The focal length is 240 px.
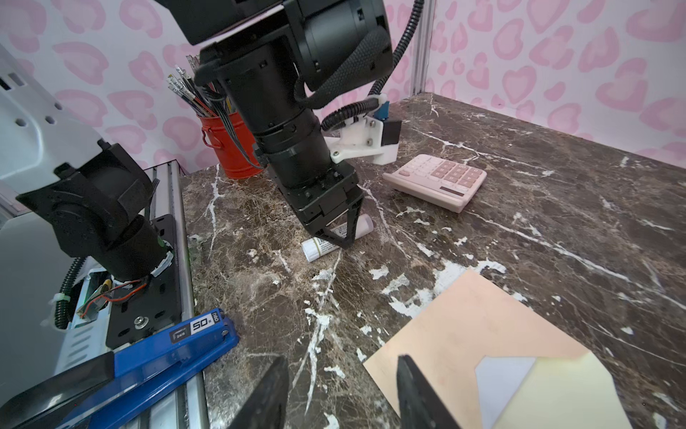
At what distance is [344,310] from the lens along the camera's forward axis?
0.851 feet

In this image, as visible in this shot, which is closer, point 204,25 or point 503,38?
point 204,25

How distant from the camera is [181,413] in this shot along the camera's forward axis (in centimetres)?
20.7

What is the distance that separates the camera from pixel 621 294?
0.802 ft

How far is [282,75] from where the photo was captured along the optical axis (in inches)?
6.77

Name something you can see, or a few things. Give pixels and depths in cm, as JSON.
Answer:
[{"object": "letter", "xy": [499, 375], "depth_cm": 20.2}]

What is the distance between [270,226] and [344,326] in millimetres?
186

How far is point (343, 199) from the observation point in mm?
229

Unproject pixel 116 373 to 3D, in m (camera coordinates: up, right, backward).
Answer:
(-0.114, -0.174, -0.185)

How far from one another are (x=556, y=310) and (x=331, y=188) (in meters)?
0.251

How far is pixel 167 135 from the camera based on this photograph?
523mm

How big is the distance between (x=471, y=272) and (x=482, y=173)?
0.609 feet

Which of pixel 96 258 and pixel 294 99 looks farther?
pixel 96 258

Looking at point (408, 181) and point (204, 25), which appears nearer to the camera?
point (204, 25)

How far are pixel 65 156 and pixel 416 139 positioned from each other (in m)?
0.521

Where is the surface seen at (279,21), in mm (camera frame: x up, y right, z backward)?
(119, -40, -159)

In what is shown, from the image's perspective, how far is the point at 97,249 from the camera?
244 millimetres

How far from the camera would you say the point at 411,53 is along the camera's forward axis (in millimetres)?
721
